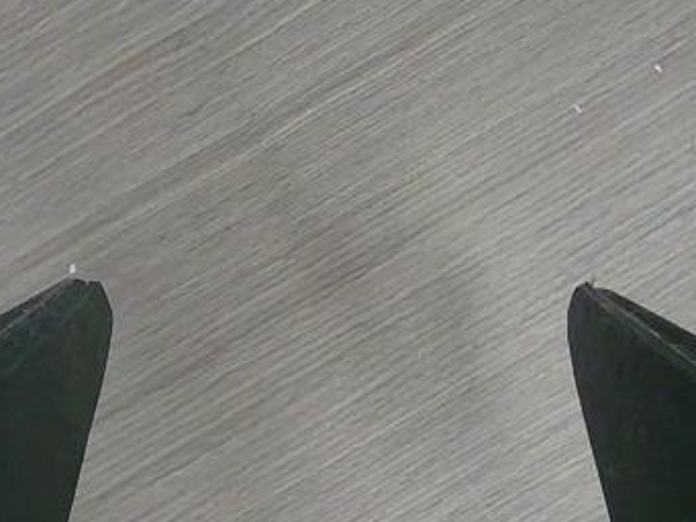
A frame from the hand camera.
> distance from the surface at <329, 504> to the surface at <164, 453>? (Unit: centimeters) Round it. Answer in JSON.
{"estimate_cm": 7}
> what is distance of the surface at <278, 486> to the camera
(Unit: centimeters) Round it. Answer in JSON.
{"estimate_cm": 31}
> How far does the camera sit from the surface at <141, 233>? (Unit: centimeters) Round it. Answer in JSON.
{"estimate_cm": 31}
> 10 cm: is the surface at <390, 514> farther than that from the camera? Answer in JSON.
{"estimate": true}
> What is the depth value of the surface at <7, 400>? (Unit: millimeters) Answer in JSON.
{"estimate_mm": 107}
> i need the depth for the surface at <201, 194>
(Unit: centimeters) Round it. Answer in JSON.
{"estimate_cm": 31}
